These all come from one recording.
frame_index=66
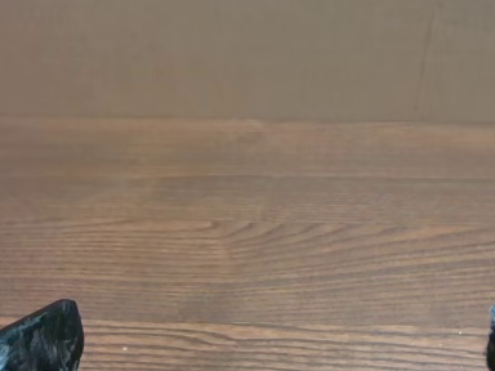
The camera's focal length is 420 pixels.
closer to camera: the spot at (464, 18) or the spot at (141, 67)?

The spot at (464, 18)

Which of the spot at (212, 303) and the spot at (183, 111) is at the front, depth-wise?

The spot at (212, 303)

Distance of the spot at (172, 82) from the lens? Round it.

About 62 centimetres

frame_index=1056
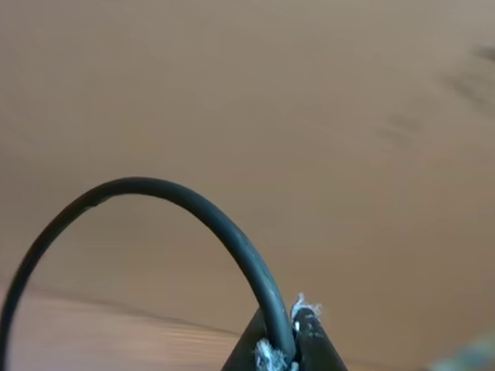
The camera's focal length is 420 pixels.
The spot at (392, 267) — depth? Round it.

About 75 centimetres

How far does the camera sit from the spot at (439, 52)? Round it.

About 48 centimetres

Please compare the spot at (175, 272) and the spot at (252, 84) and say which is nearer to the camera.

The spot at (252, 84)

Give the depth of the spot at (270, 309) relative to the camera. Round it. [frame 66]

About 32 centimetres

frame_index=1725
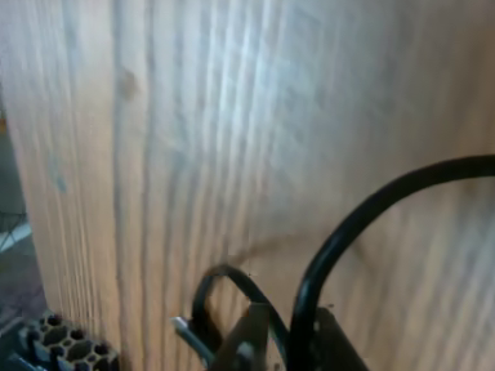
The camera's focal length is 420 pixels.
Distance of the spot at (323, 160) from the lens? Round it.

About 13 centimetres

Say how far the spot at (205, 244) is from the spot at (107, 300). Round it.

About 9 centimetres

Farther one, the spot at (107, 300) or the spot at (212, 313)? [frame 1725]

The spot at (107, 300)

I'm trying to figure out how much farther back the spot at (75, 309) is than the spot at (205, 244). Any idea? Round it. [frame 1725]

About 8 centimetres

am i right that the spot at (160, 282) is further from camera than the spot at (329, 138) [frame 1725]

Yep

